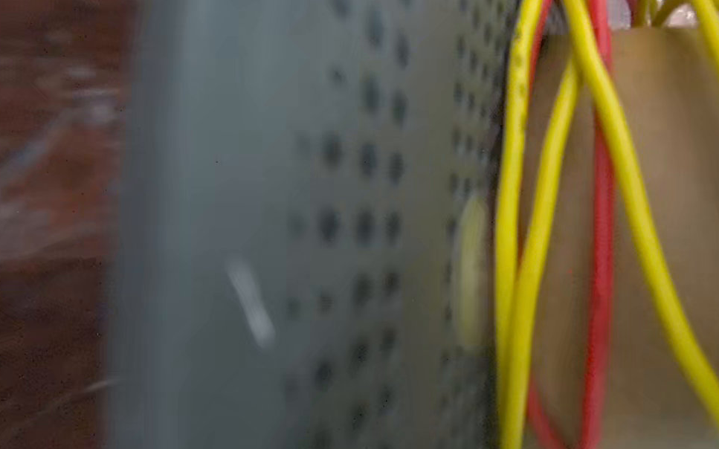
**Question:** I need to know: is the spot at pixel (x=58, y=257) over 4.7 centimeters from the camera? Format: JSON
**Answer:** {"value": true}

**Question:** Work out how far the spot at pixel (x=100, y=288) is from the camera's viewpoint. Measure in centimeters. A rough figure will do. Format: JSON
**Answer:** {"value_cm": 9}

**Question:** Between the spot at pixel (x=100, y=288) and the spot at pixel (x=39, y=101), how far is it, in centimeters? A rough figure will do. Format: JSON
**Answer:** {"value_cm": 3}

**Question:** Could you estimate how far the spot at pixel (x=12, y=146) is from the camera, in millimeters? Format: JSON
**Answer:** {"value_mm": 81}

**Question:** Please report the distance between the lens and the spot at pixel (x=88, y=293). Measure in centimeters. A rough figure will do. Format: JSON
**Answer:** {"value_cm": 9}

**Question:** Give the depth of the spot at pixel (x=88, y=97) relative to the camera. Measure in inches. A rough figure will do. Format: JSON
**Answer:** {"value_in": 3}

